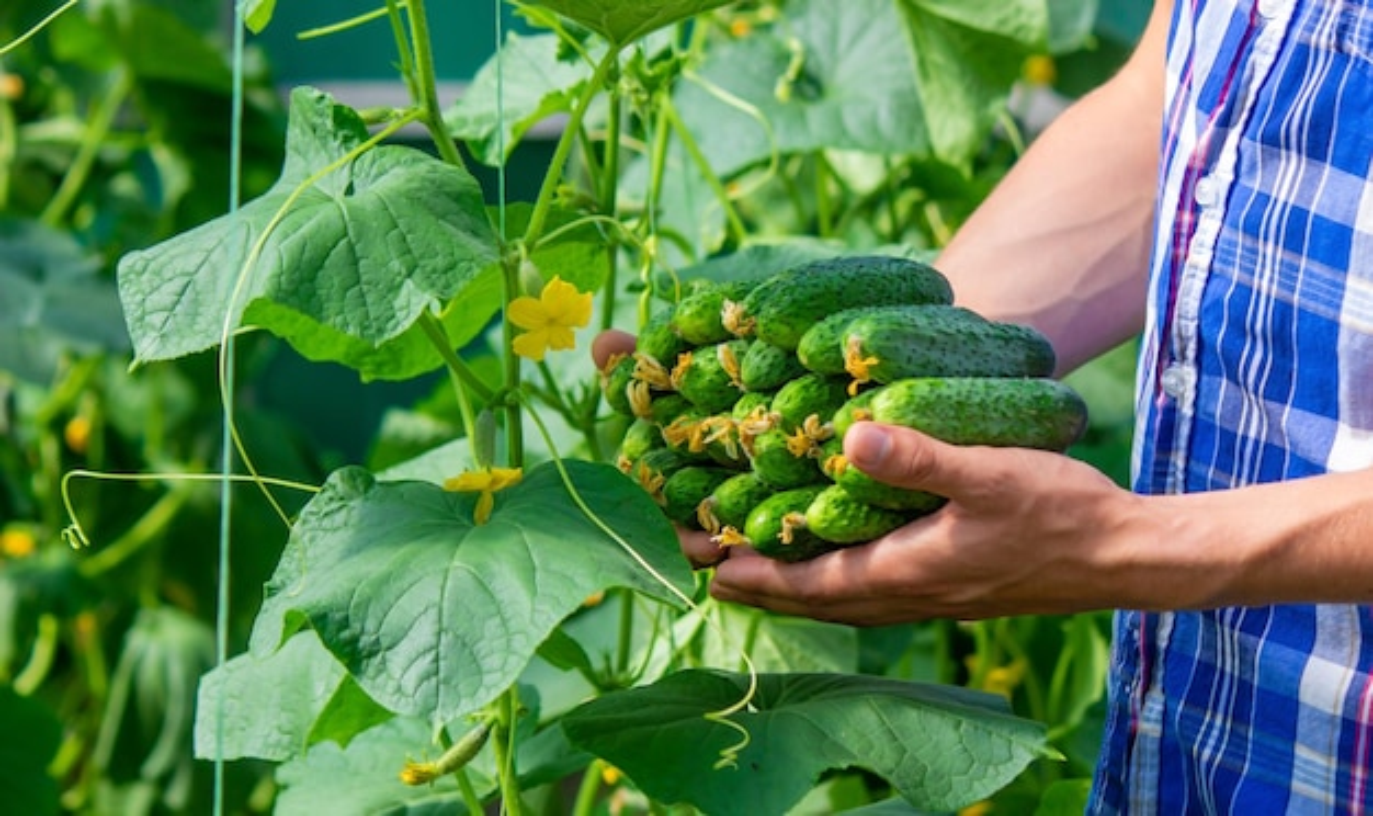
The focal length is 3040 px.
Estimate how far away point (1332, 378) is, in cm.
127.7
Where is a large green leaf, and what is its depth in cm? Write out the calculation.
Position in the image: (459, 580)
Endpoints: (257, 624), (674, 536)
Size in pixels = √((674 - 257)² + (624 - 536)²) = 426 px
Actual size ≈ 16.9 cm
Distance = focal length × actual size / size in pixels = 3040 × 16.9 / 426 = 120.6 cm
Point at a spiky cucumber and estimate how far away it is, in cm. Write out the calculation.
Position in the image: (832, 295)
Endpoints: (724, 319), (937, 270)
Size in pixels = √((937 - 724)² + (319 - 270)²) = 219 px
Actual size ≈ 9.2 cm
Distance = focal length × actual size / size in pixels = 3040 × 9.2 / 219 = 127.7 cm
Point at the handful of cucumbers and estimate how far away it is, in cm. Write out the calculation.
Position in the image: (808, 387)
Endpoints: (623, 439), (1053, 360)
Size in pixels = √((1053 - 623)² + (439 - 360)²) = 437 px
Actual size ≈ 18.2 cm
Distance = focal length × actual size / size in pixels = 3040 × 18.2 / 437 = 126.6 cm
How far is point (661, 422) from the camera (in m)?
1.330
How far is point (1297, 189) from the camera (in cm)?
128.7
